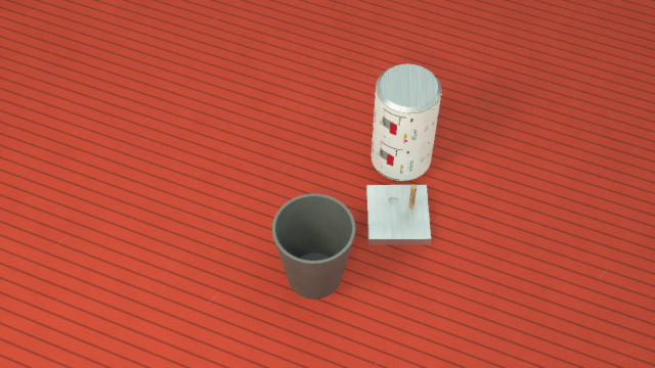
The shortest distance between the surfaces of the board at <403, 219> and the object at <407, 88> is 10 millimeters.
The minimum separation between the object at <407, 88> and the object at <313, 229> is 104 millimeters.
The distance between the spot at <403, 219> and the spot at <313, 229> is 102 millimeters.
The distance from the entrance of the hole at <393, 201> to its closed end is 4 millimeters.
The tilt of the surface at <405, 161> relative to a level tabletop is 90 deg.
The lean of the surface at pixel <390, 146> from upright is 0 deg.
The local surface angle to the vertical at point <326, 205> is 8 deg.
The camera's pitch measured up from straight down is 36 deg.
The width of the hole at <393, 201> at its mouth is 11 millimeters.
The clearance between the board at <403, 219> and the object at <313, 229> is 37 millimeters.
